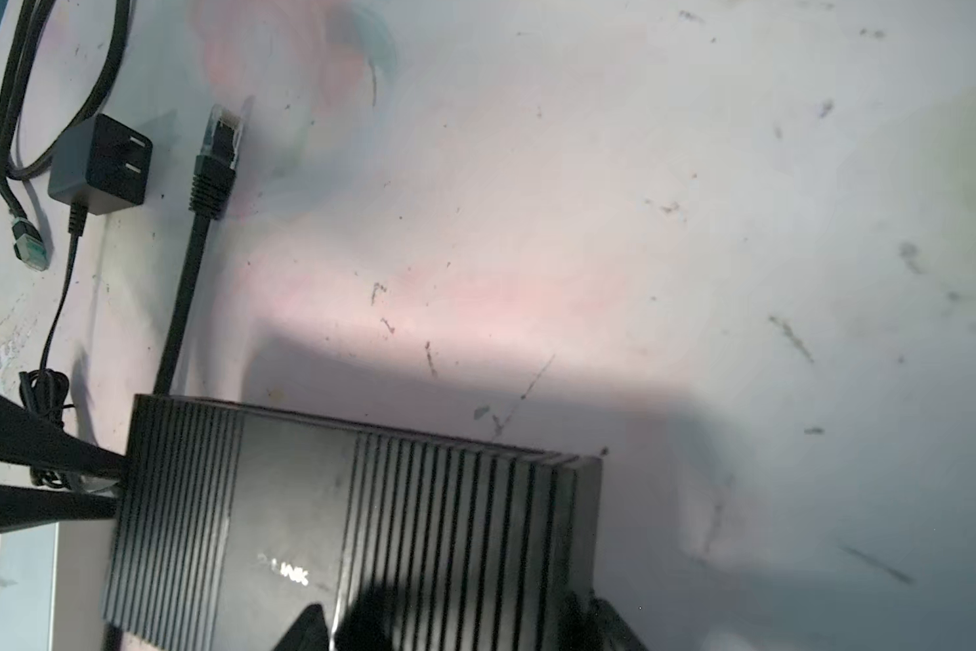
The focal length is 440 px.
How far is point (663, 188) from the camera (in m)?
0.105
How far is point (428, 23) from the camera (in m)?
0.149
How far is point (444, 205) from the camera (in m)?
0.136
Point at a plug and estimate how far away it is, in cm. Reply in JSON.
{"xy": [102, 157], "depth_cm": 22.0}
